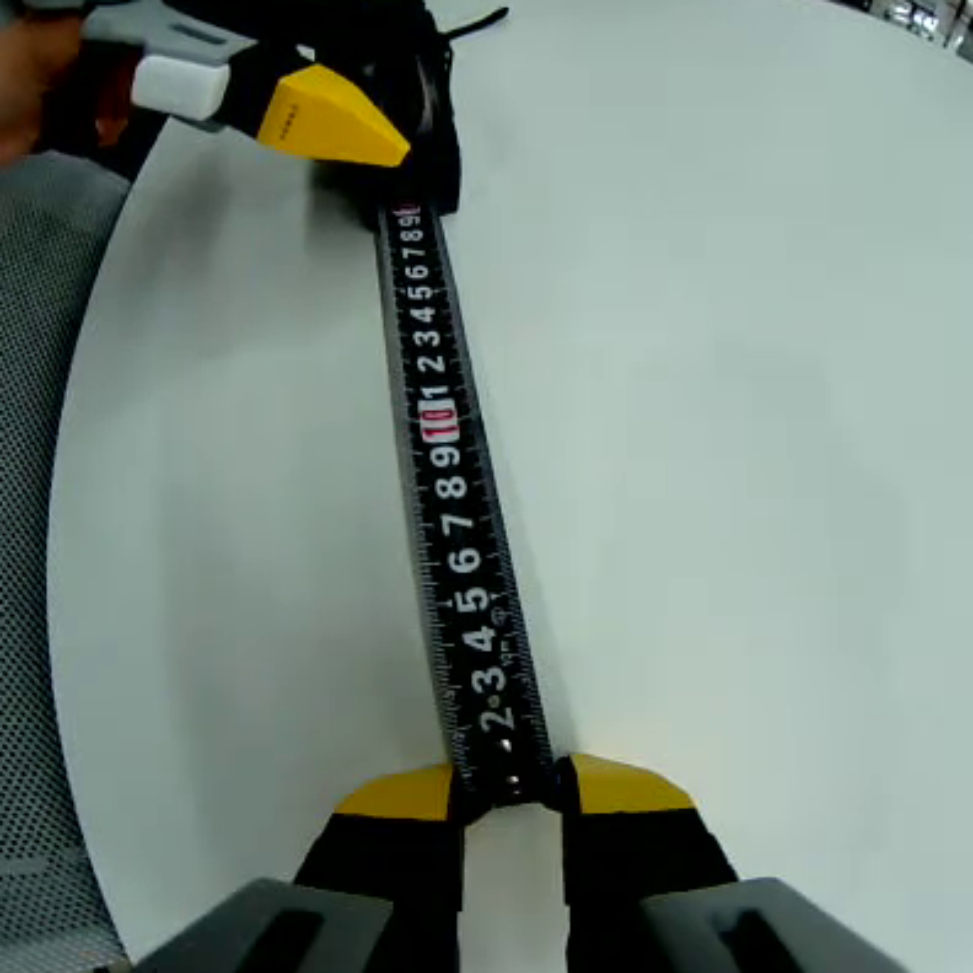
check: width of the tape measure < 1.1 cm? Reply YES or NO. NO
What depth does the camera see the tape measure at? 12.0 cm
